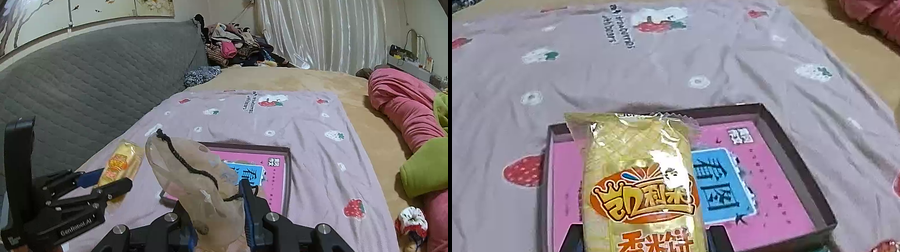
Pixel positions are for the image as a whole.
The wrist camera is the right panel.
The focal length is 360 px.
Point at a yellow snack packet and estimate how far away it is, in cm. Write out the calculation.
Position in the image: (642, 226)
Endpoints: (584, 237), (705, 234)
Span in the image = √((705 − 584)² + (237 − 234)²) = 121 px
True span ≈ 3.8 cm
Depth = focal length × true span ÷ span in the image = 360 × 3.8 ÷ 121 = 11.3 cm
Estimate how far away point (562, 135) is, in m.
0.48
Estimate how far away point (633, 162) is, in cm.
12.2
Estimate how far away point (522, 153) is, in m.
0.46
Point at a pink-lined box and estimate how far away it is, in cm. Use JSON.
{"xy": [772, 184], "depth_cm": 42.3}
